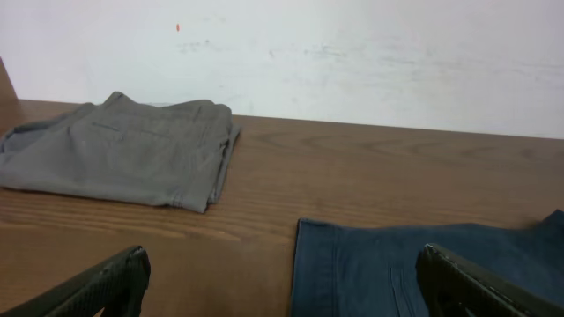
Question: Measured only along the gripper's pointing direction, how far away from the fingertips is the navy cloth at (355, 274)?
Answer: 0.137 meters forward.

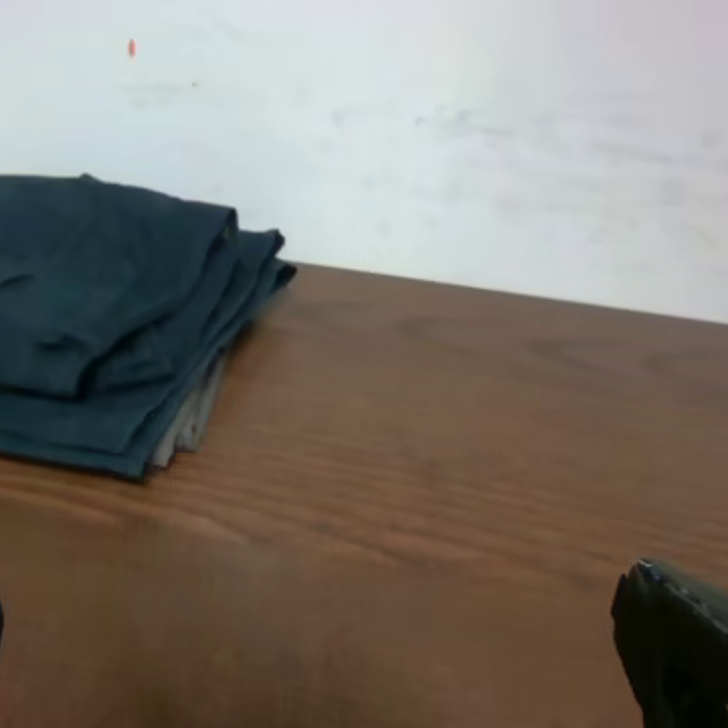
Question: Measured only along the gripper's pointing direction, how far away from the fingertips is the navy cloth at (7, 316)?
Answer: 0.260 meters forward.

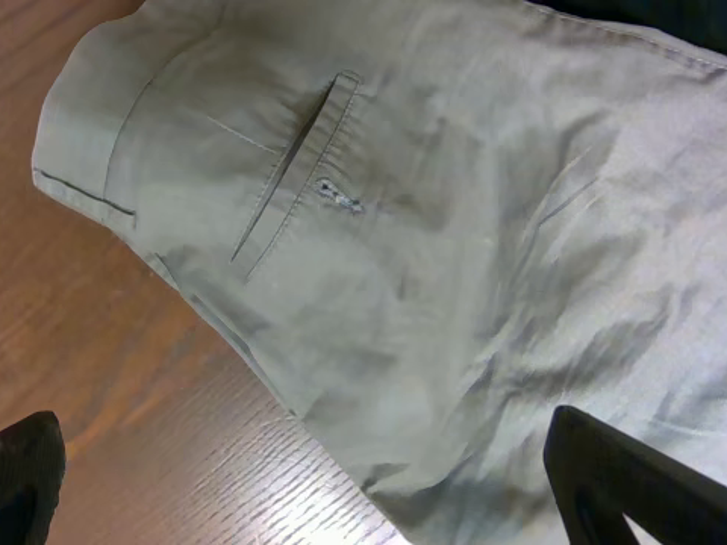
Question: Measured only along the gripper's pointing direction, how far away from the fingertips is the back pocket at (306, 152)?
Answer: 0.147 meters forward.

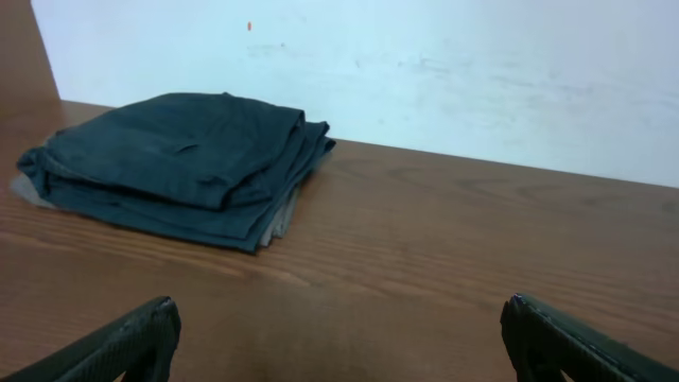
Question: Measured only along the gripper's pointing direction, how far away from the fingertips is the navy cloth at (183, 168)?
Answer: 0.256 meters forward.

